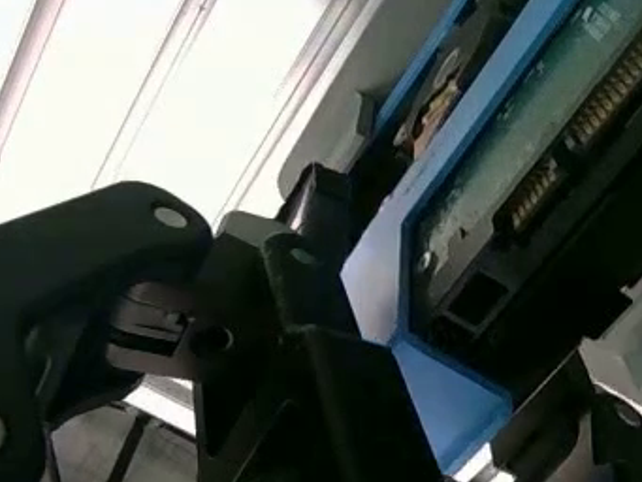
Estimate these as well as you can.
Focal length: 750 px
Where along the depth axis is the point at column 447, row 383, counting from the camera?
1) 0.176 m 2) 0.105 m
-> 2
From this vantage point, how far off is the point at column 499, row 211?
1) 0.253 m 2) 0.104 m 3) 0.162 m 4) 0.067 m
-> 2
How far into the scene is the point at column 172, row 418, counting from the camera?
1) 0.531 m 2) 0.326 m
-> 2
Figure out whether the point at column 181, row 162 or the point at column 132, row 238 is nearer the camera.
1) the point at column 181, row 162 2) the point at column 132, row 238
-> 2
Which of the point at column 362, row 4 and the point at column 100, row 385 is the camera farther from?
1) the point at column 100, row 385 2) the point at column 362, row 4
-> 2
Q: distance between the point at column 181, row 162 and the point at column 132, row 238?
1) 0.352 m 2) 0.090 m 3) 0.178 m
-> 3
